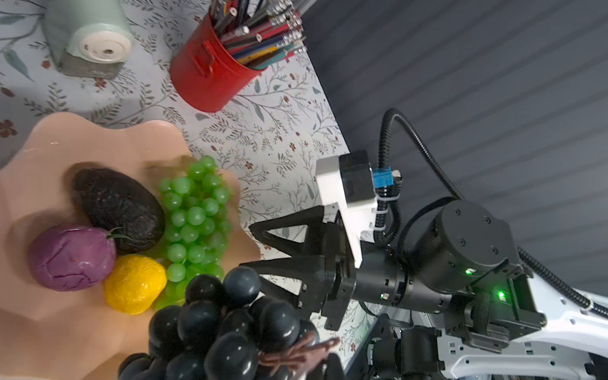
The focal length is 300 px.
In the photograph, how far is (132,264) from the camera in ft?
0.952

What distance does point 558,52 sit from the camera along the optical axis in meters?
0.535

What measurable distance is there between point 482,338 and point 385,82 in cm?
60.5

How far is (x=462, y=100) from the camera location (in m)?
0.646

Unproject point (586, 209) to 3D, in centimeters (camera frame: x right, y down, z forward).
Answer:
(57.0, 3.7, 55.8)

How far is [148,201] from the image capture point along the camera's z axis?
12.13 inches

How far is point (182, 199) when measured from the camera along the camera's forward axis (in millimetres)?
327

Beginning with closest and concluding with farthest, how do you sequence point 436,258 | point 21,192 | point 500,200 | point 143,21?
point 436,258 < point 21,192 < point 143,21 < point 500,200

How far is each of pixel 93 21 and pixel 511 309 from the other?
478 millimetres

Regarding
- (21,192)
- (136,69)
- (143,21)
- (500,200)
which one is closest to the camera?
(21,192)

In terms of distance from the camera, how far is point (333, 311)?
25.7 cm

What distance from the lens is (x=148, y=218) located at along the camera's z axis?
30.2 centimetres

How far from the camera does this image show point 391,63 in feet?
2.358

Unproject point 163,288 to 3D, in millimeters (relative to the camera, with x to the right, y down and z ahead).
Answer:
(-140, 93, 306)

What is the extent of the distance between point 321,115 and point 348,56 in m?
0.182

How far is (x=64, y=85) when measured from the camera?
34.7cm

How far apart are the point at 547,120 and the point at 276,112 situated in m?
0.542

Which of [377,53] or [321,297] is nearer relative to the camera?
[321,297]

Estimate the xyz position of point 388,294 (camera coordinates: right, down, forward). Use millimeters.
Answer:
(82, 94, 275)

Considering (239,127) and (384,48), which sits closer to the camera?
(239,127)

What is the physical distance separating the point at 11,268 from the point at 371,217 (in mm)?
289

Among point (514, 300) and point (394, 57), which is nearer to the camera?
point (514, 300)

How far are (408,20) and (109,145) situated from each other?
2.130 feet
